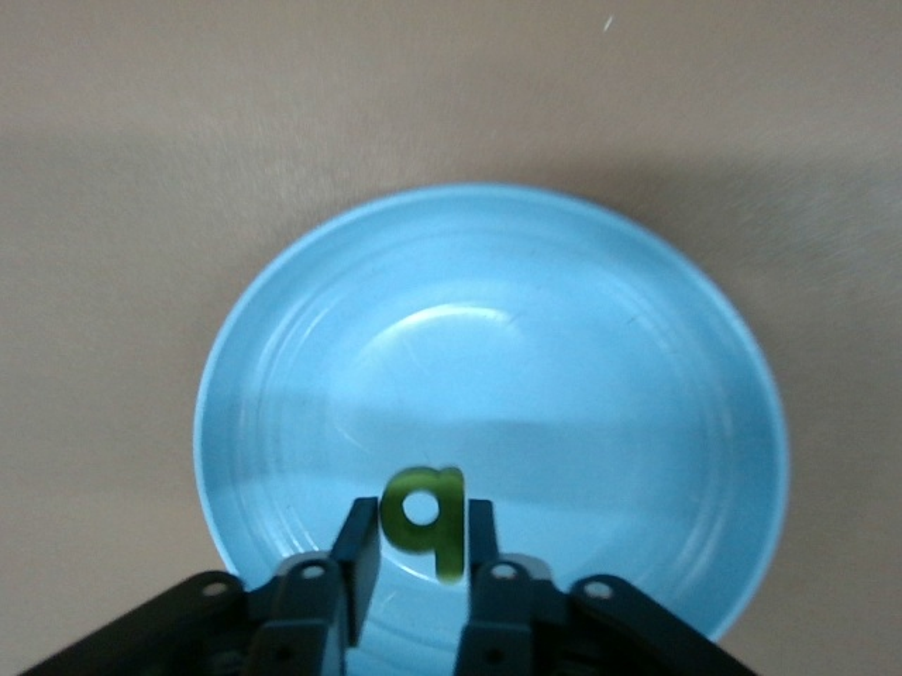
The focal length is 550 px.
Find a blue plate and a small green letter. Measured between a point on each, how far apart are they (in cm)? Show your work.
Blue plate: at (505, 334), depth ≈ 18.9 cm
Small green letter: at (440, 535), depth ≈ 15.4 cm
Offset across the image ≈ 6.2 cm
Depth offset = 18.9 − 15.4 = 3.5 cm
Total distance = √(offset across the image² + depth offset²) = √(6.2² + 3.5²) = 7.1 cm
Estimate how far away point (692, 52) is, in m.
0.17
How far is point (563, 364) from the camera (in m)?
0.19
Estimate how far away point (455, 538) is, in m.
0.15
